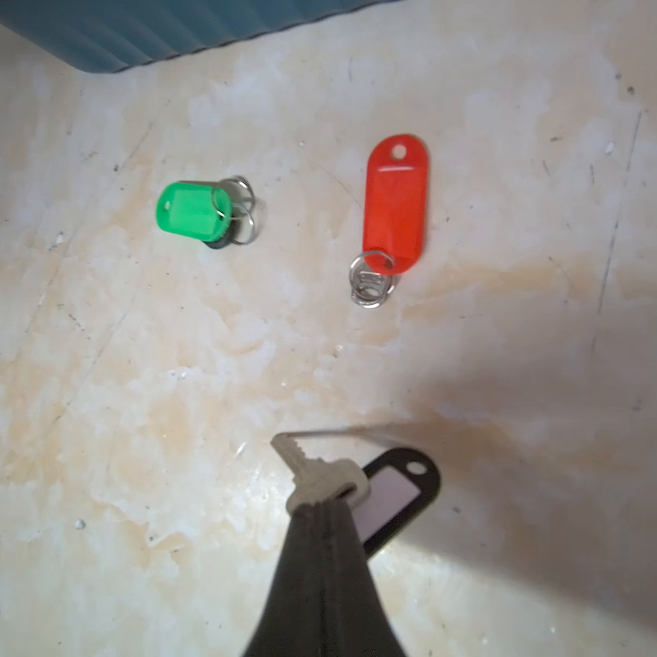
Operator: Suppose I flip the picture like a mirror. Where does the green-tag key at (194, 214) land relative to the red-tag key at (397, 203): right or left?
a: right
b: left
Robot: a
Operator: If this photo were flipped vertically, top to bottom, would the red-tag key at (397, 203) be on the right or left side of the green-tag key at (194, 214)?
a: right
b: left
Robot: a
